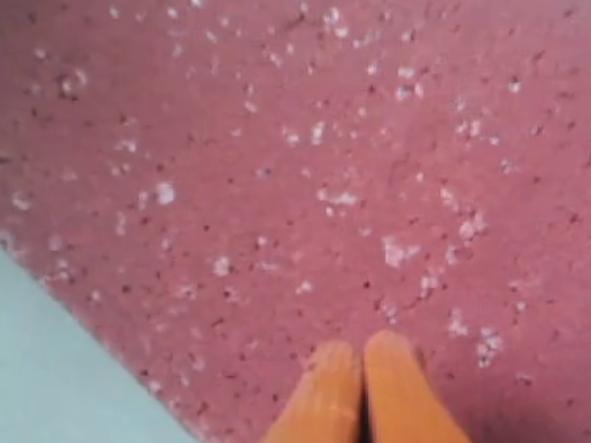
In this image, the depth of point (140,312) is roughly 16.1 cm.
The distance separating point (334,293) and point (359,10) is roughly 5.6 cm.
Of point (234,46) and point (148,432), the camera is closer to point (234,46).
The scene depth at point (409,248) is 15.1 cm.
The z-distance from the camera to point (334,293) is 15.5 cm.
The distance of point (234,46) from point (108,2) is about 2.6 cm.
Along the camera's viewing axis, point (359,10) is 14.5 cm out.
The distance between the lens and point (108,2) is 15.4 cm.
